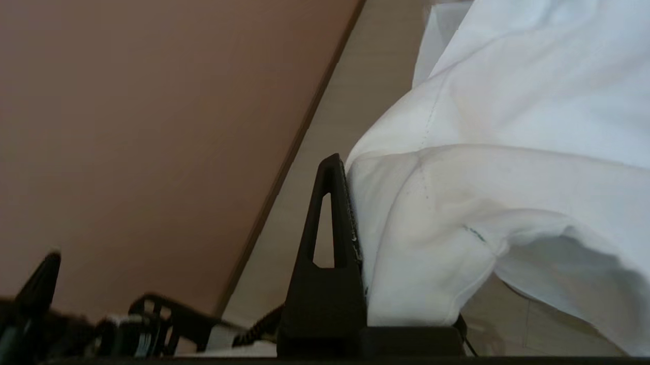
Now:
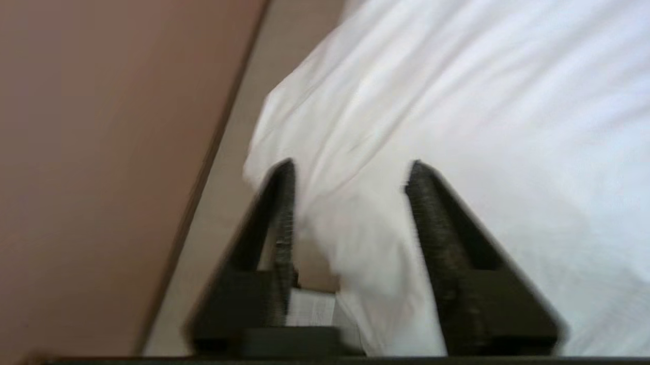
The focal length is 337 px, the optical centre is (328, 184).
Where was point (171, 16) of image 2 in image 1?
[277, 22]
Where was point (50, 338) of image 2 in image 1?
[158, 287]
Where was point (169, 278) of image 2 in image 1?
[251, 256]
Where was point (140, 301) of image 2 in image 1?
[226, 272]
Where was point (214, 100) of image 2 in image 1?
[304, 99]
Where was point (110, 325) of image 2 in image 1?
[201, 287]
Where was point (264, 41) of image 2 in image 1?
[354, 48]
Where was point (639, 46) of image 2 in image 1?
out of view
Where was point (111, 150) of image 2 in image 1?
[218, 135]
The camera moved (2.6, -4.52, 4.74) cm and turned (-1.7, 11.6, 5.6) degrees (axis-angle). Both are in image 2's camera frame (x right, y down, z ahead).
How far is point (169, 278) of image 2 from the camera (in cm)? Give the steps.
Same point in image 1: (251, 256)
Lens distortion: small
Without the rotation = (251, 256) rotated by (1.7, -11.6, -5.6) degrees = (183, 261)
Disparity in y = 261 - 278 = -17 px
Pixels from centre = 261 - 184 = 77 px
Depth = (focal length · move down - pixels from centre · move ahead) / disparity = (337 · (-4.52) - 77 · 4.74) / (-17) = (-1523.24 - 364.98) / (-17) = -1888.22 / (-17) = 111.1 cm
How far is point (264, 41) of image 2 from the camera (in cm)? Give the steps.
Same point in image 1: (354, 48)
Lens distortion: small
Without the rotation = (354, 48) rotated by (1.7, -11.6, -5.6) degrees = (271, 36)
Disparity in x = 271 - 264 = 7 px, too small to triangulate
Depth ≈ 152.5 cm
